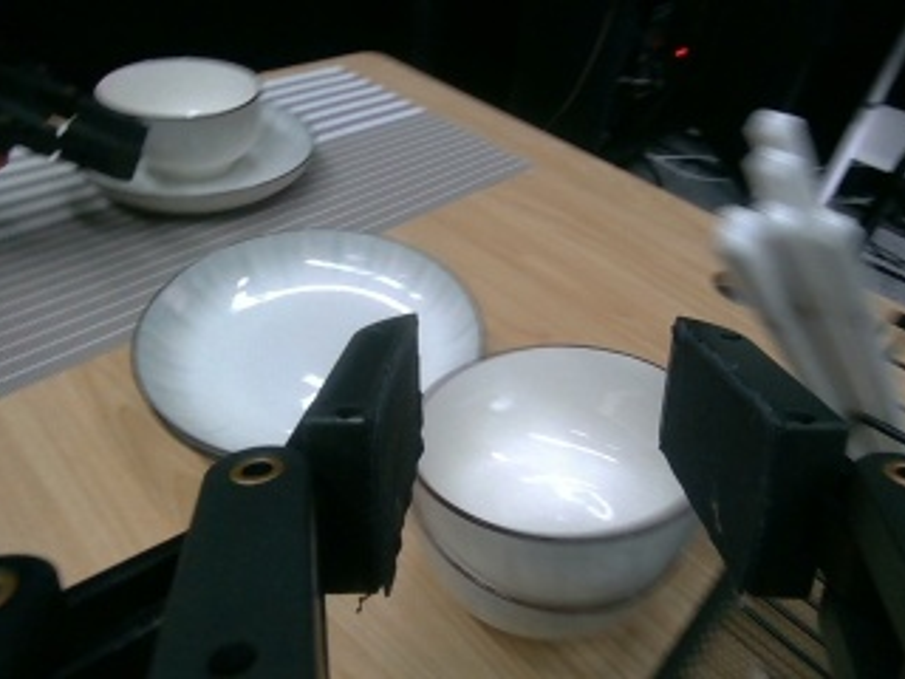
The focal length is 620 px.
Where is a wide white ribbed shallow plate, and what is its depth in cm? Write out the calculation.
Pixel: (244, 332)
Endpoints: (143, 389), (445, 269)
Size in the image = √((445 - 143)² + (389 - 269)²) = 325 px
Actual size ≈ 17.8 cm
Depth = focal length × actual size / size in the image = 620 × 17.8 / 325 = 34.0 cm
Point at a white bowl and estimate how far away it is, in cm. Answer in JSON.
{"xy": [552, 507], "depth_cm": 24.7}
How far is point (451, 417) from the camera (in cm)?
25.7
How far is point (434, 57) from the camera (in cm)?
160.7
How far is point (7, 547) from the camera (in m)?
0.264
